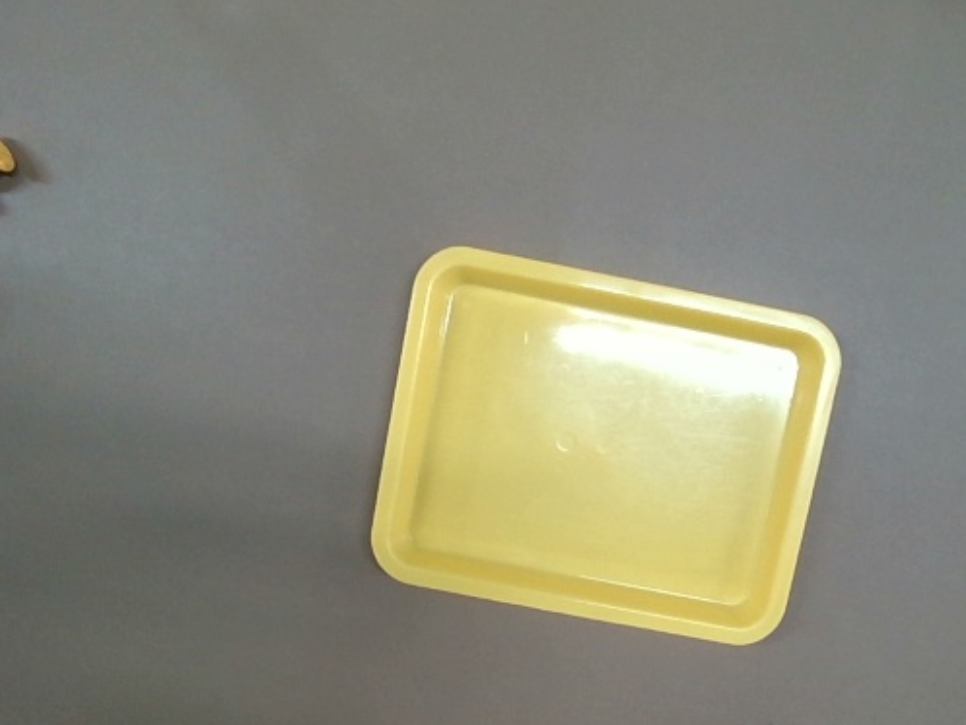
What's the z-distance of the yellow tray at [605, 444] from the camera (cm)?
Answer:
60.8 centimeters
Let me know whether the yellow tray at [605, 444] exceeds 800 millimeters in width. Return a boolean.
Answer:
false
